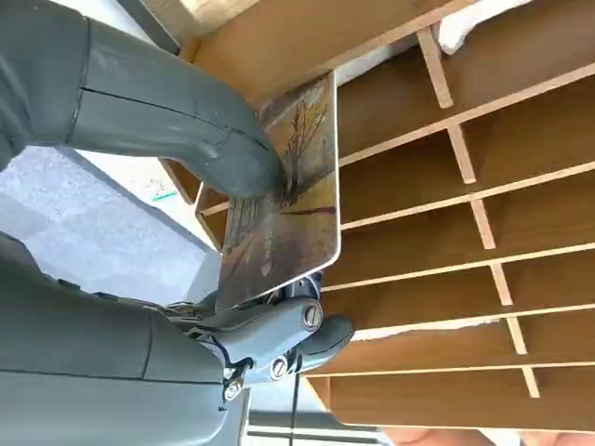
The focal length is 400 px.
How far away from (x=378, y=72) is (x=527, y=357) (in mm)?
123

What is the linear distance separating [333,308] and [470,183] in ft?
0.286

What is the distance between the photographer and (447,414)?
18.8cm

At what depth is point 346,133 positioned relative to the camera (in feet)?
0.458

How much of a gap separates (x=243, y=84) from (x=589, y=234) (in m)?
0.124

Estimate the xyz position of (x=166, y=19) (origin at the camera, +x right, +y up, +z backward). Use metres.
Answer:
(-0.060, 0.094, -0.182)

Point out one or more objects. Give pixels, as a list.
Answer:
- card (288, 224)

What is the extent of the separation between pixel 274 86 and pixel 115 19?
3.50 inches

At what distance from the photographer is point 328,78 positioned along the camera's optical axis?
0.397ft

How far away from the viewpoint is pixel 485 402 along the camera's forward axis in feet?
0.604

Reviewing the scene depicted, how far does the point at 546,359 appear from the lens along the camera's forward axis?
0.158 meters

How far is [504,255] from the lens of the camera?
139 millimetres

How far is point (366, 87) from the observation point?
148 mm

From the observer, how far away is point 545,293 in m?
0.149

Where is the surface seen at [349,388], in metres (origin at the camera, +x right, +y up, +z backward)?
(0.027, -0.089, -0.217)
